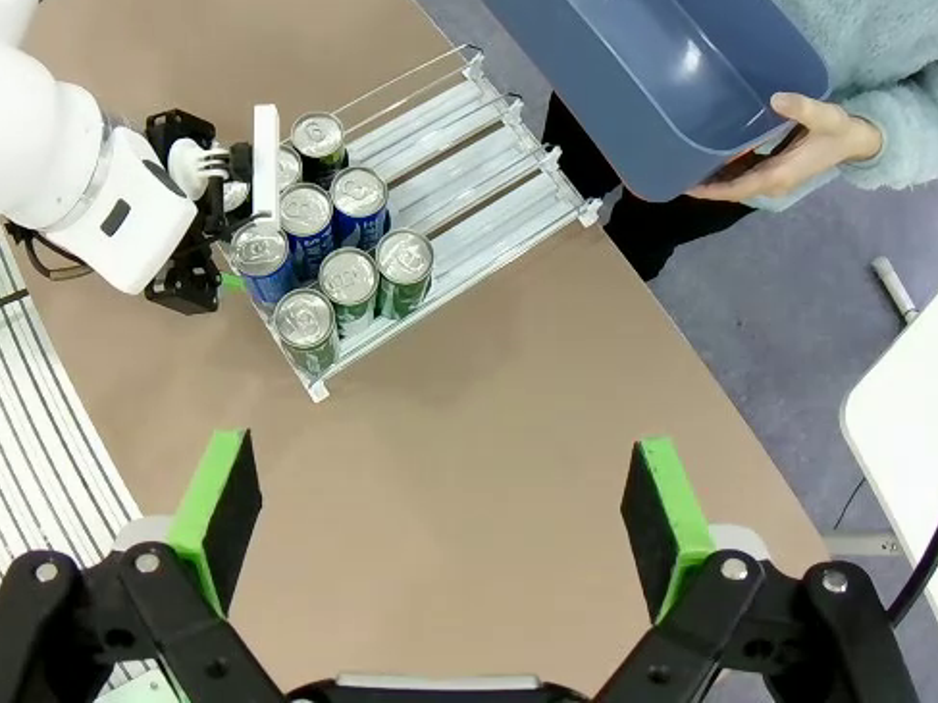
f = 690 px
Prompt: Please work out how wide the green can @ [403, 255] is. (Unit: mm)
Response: 43 mm

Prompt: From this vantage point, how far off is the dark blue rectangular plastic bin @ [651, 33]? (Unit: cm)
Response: 61.4 cm

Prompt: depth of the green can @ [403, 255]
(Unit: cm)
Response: 60.4 cm

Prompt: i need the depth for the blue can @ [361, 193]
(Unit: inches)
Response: 24.3 in

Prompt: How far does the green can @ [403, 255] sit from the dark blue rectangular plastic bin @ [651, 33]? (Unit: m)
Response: 0.316 m

